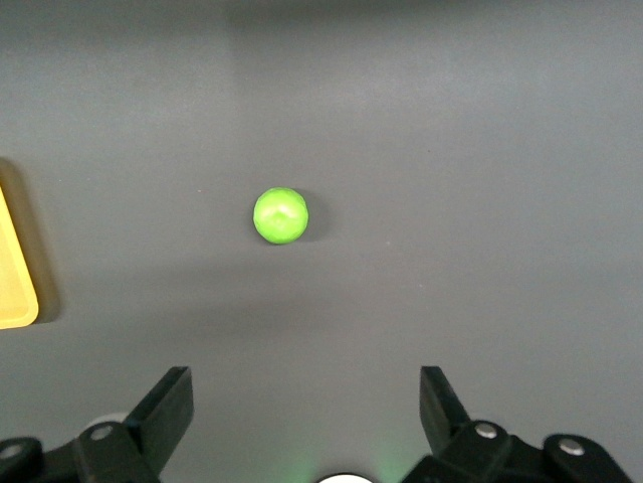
The straight-line distance between the apple at (280, 215) and the point at (619, 151) is 49.6 cm.
The range from the camera to the apple at (280, 215) is 51.5 cm.
The scene depth at the point at (369, 58) is 52.8 cm.
Comparing the point at (610, 75) with the point at (30, 377), the object at greater depth is the point at (30, 377).
The distance between the lens and the point at (581, 50) is 52.4 cm.
From where the picture was taken, the point at (619, 151) is about 55.8 cm away.
In camera coordinates, the point at (480, 382) has a depth of 65.5 cm.
